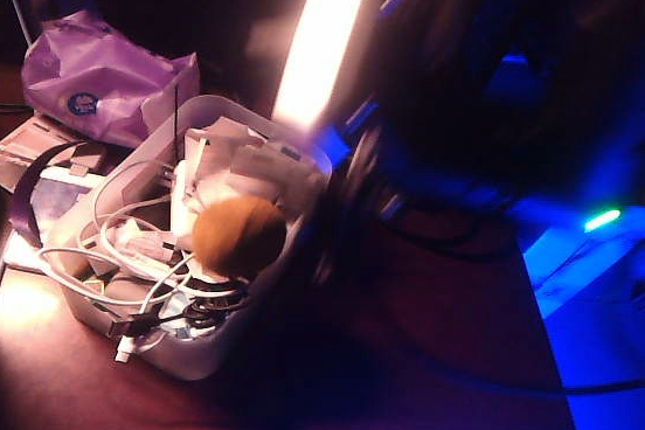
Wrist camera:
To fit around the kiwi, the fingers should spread 0.064m.
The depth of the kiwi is 0.363m.
